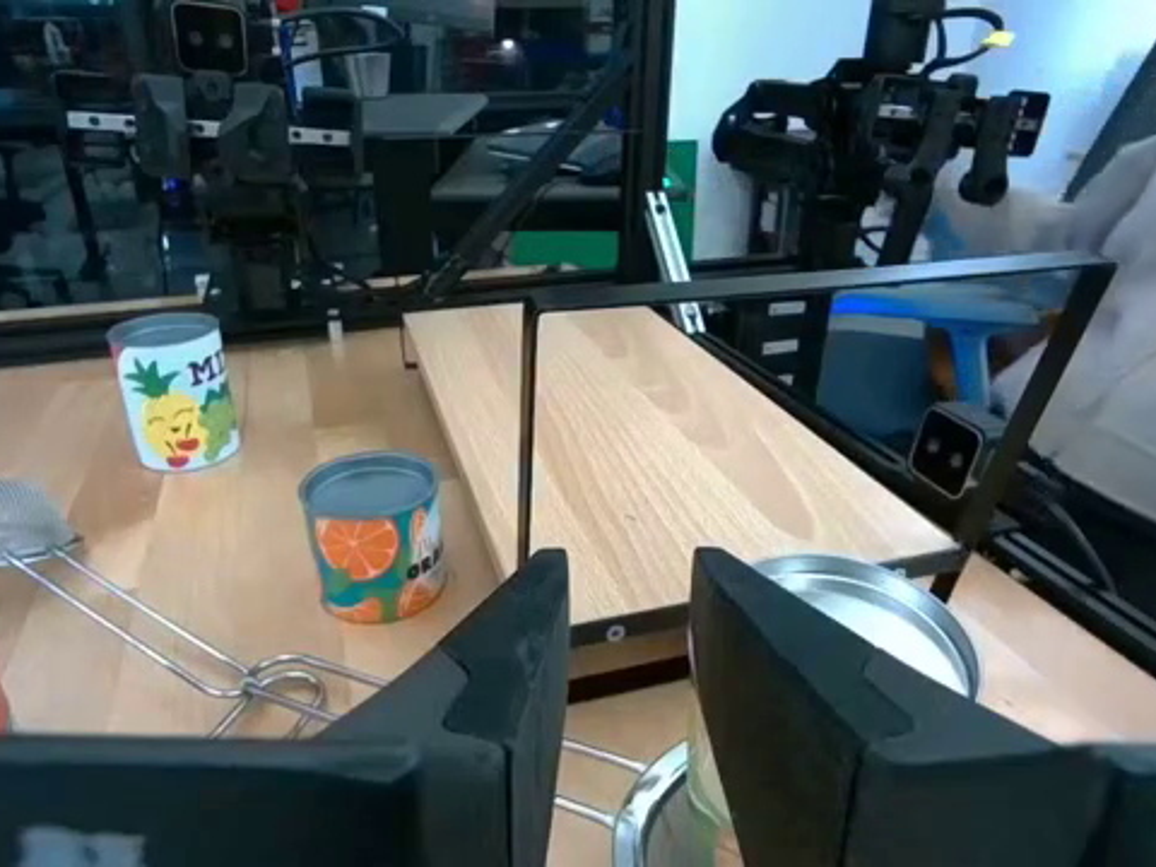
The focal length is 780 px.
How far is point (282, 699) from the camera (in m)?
0.313
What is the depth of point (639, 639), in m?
0.305
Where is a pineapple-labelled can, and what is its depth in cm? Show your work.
Position in the image: (169, 352)
Edges: (159, 313), (191, 469)
Apparent span = sqrt((191 - 159)**2 + (469 - 313)**2) = 159 px
Physical span ~ 10.0 cm
Distance from the camera = focal length * physical span / apparent span = 780 * 10.0 / 159 = 49.1 cm
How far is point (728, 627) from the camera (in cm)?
8.7
